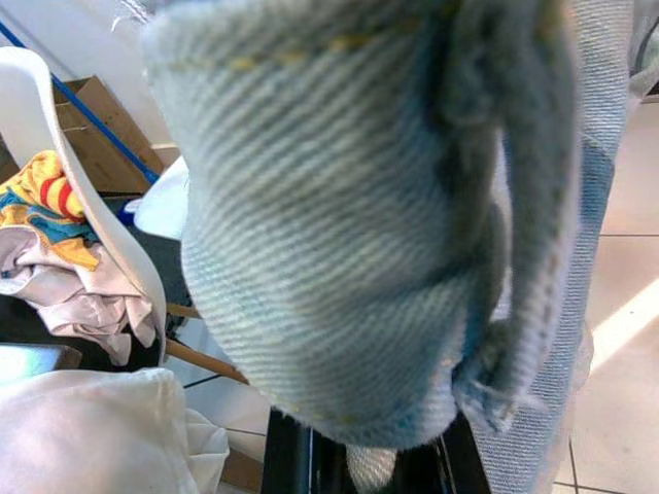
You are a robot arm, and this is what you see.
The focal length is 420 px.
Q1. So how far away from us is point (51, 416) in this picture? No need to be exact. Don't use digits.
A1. Twenty-eight centimetres

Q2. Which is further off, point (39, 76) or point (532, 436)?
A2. Point (39, 76)

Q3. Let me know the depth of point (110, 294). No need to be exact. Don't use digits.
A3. Fifty centimetres

